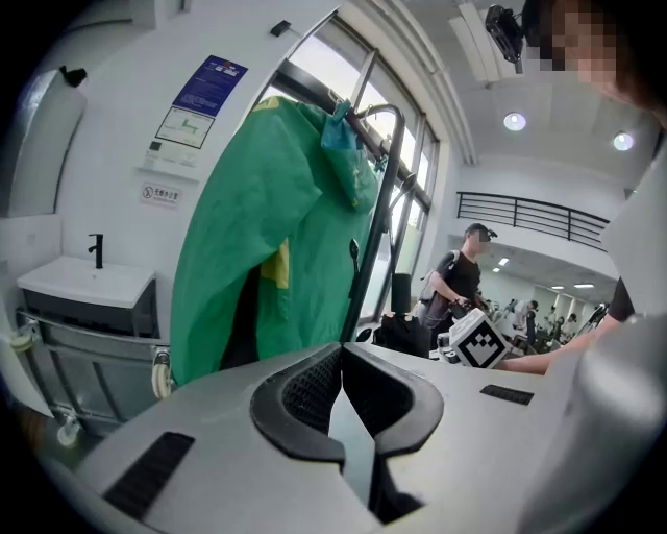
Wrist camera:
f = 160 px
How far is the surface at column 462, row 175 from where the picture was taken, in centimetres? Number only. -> 343.9
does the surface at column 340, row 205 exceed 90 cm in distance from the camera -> no
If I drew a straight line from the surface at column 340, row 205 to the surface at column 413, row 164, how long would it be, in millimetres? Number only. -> 3163
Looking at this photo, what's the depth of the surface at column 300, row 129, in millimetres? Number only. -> 232
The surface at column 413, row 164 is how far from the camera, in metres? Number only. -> 2.518
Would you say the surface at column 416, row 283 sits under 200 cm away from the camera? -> no
